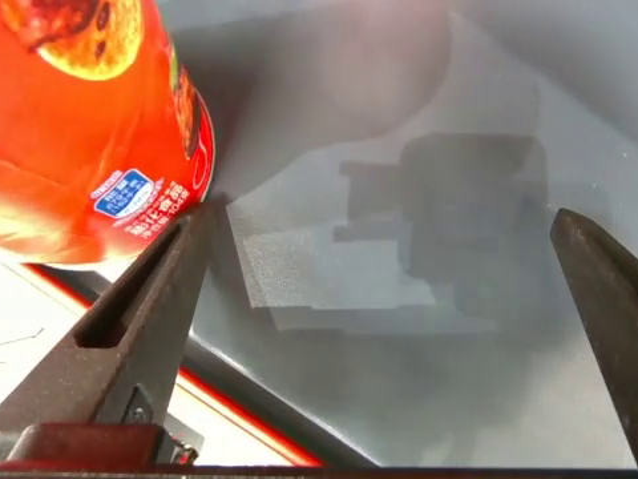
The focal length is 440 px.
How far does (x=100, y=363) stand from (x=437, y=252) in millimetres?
94

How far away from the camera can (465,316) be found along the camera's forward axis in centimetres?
13.1

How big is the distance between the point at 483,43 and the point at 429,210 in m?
0.060

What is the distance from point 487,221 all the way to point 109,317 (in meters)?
0.107

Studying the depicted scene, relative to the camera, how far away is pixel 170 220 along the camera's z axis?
11.6 cm

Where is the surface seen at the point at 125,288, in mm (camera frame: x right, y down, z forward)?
(-39, 10, 92)

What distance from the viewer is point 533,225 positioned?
0.136 meters

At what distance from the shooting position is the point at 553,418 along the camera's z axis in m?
0.131

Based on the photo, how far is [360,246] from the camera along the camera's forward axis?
13.2 cm

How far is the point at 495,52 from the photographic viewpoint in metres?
0.141

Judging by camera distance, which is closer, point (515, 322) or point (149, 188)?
point (149, 188)

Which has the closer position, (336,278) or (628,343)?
(628,343)

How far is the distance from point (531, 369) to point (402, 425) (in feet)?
0.144

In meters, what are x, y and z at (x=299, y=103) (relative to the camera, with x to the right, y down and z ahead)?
(-0.006, -0.042, 0.134)

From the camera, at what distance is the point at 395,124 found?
13.5cm

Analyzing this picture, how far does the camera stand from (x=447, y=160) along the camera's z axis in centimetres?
13.6
